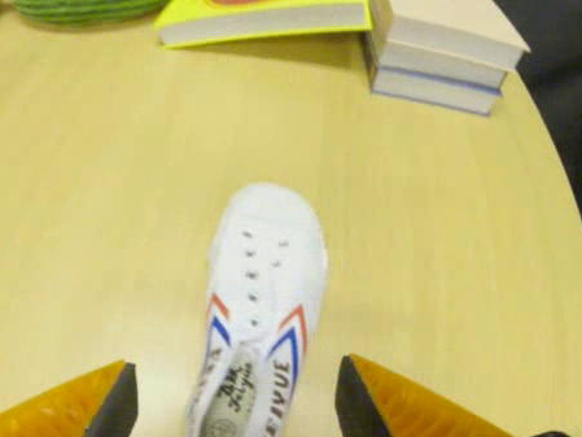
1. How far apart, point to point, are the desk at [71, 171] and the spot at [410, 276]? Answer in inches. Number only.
13.2
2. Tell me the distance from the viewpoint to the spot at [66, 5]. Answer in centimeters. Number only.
44.8
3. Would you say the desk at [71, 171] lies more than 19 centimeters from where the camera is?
yes
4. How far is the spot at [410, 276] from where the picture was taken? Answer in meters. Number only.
0.355
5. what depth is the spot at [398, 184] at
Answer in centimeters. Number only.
41.6
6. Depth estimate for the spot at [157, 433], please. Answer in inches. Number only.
9.5
